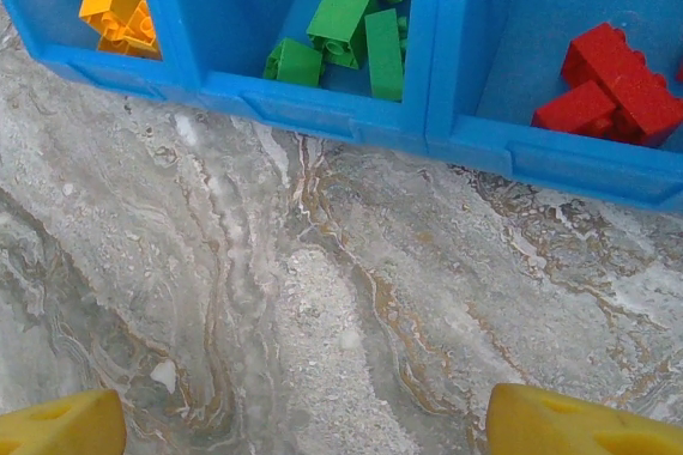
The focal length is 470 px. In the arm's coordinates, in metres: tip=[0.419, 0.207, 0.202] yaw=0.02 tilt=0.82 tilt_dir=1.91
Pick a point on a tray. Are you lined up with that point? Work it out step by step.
Tray: at (312, 115)
Where the gripper would land if lowered vertically: (410, 395)
Gap right in the picture ≈ -0.035 m
Gap up in the picture ≈ 0.154 m
Picture right, in the arm's axes = (cos(yaw), sin(yaw)) = (cos(0.02), sin(0.02)) = (1.000, 0.020)
Picture up, in the arm's axes = (-sin(yaw), cos(yaw)) = (-0.020, 1.000)
Move = gap right * picture right + gap up * picture up = -0.035 * (1.000, 0.020) + 0.154 * (-0.020, 1.000) = (-0.038, 0.153) m
New position = tip + move = (0.419, 0.207) + (-0.038, 0.153) = (0.381, 0.360) m
Length of the move = sqrt((-0.038)^2 + 0.153^2) = 0.158 m
Lined up (within 0.02 m)? 0.158 >= 0.02, so no
